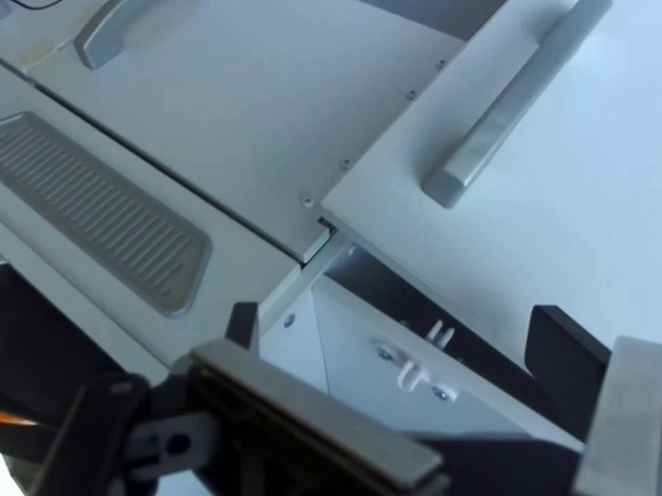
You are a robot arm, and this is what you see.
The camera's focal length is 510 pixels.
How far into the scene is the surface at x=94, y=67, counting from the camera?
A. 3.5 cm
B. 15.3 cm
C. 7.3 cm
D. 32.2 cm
D. 32.2 cm

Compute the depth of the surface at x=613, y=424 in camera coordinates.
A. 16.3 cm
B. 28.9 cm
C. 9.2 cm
C. 9.2 cm

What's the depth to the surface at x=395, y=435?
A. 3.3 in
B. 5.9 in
A. 3.3 in

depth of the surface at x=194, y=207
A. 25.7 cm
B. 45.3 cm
A. 25.7 cm

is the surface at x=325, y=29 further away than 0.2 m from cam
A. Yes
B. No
A. Yes

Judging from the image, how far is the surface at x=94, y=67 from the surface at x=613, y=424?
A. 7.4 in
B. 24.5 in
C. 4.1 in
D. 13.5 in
D. 13.5 in

